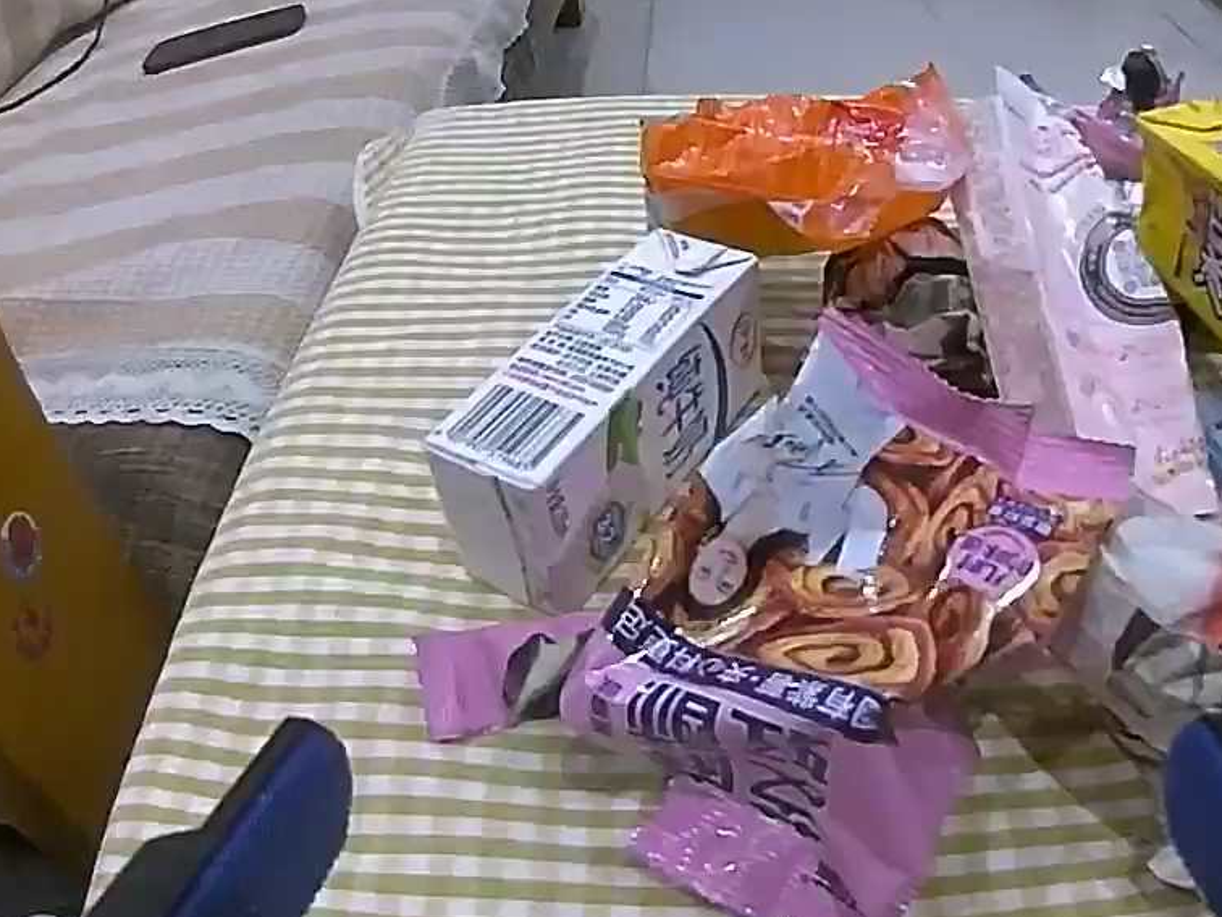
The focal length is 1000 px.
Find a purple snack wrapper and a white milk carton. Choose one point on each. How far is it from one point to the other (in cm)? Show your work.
Purple snack wrapper: pixel (800, 723), depth ≈ 16.7 cm
White milk carton: pixel (590, 416), depth ≈ 24.0 cm
Difference across the image ≈ 7.3 cm
Depth difference = 24.0 - 16.7 = 7.3 cm
Straight-line distance = √(difference across the image² + depth difference²) = √(7.3² + 7.3²) = 10.3 cm
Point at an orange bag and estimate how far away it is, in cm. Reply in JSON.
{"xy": [817, 165], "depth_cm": 29.3}
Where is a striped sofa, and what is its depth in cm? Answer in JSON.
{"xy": [256, 143], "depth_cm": 61.9}
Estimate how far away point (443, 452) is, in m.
0.233
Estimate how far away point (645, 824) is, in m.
0.202
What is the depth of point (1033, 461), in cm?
21.6
